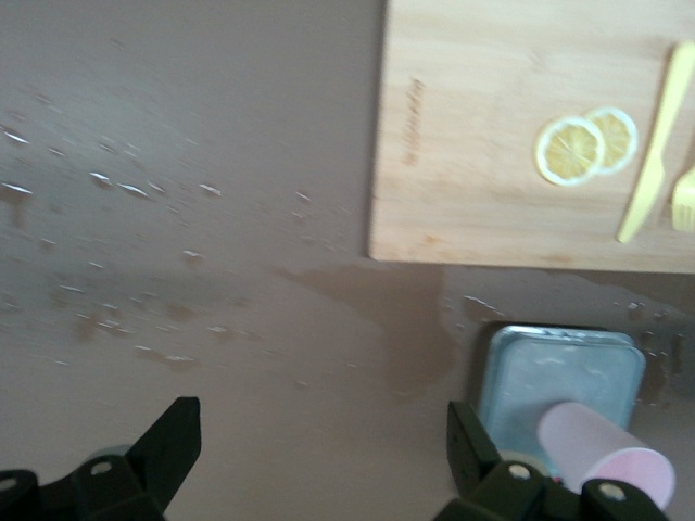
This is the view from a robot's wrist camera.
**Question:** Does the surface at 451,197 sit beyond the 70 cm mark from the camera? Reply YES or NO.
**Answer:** NO

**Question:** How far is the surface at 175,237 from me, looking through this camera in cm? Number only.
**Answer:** 37.1

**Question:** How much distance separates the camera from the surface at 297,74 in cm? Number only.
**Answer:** 35.0

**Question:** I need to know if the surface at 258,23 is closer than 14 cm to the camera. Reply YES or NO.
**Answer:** NO

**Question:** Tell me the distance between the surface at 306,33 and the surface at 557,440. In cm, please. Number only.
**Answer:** 41.0

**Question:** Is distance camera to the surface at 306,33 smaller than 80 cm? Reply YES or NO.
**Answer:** YES

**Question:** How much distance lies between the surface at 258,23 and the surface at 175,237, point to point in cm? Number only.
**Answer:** 19.2

